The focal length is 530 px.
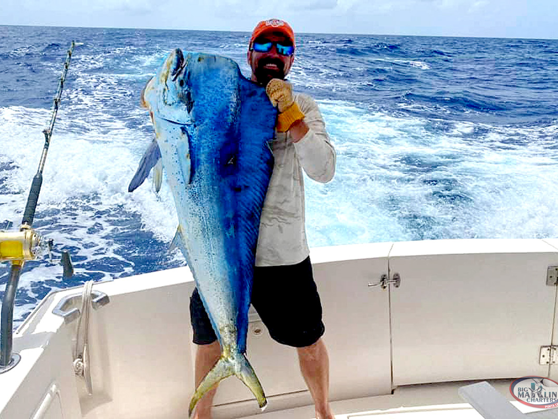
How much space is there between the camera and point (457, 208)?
6.19m

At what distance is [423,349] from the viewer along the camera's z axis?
219 centimetres

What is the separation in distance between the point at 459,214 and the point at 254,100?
5271mm

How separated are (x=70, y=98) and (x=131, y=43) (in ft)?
49.8

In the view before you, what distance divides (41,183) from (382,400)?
1.57m

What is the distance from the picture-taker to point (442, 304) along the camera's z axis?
2142mm

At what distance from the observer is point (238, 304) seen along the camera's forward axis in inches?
52.3

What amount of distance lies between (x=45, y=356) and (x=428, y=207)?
534cm

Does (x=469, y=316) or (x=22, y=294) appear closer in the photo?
(x=469, y=316)

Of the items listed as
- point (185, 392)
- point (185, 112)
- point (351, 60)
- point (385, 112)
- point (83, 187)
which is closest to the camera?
point (185, 112)

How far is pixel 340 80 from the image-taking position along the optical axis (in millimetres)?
15243

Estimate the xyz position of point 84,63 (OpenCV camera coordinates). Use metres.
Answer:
(-5.87, -4.41, 15.82)

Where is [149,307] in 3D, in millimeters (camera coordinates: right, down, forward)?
(-465, 351, 1887)

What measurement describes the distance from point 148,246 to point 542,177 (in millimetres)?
5335

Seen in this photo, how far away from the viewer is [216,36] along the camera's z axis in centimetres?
3634

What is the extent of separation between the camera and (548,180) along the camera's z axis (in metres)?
7.09

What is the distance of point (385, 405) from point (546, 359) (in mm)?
697

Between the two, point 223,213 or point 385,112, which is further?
point 385,112

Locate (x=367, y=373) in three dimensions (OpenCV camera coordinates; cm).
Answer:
(37, 68, 219)

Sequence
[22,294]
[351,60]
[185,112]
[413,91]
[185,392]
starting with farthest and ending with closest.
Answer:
[351,60], [413,91], [22,294], [185,392], [185,112]

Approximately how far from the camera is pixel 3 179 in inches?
254

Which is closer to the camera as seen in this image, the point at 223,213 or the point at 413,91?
the point at 223,213

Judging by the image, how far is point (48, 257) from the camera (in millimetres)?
1610
